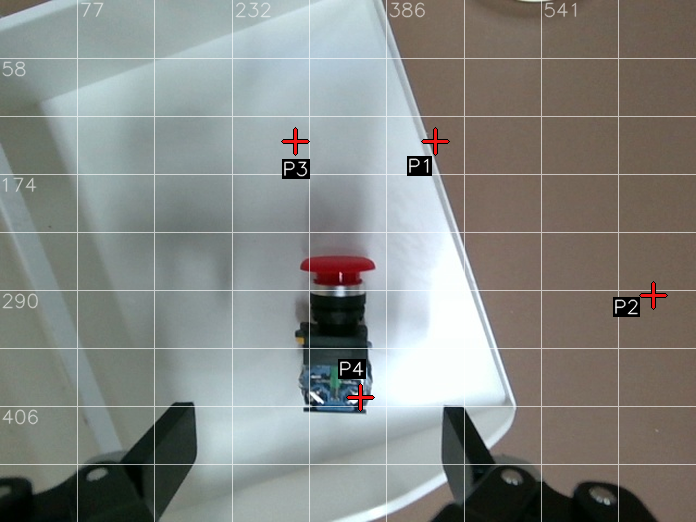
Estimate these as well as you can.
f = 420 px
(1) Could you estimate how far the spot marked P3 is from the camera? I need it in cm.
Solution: 23.7
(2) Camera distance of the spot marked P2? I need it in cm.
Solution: 37.0
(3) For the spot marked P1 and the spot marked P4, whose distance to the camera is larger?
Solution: spot marked P1
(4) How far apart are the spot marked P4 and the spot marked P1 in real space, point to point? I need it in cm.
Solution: 24.9
